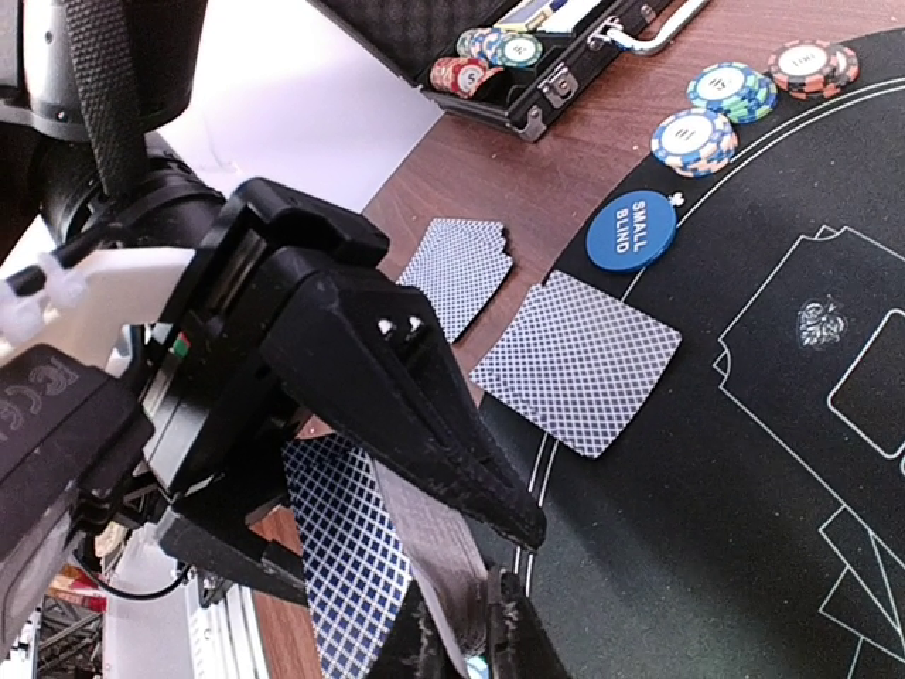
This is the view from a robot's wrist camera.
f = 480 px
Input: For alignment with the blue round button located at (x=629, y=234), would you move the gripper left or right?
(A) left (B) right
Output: B
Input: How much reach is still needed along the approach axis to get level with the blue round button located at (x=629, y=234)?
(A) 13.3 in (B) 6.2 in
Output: B
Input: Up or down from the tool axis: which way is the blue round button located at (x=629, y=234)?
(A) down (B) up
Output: B
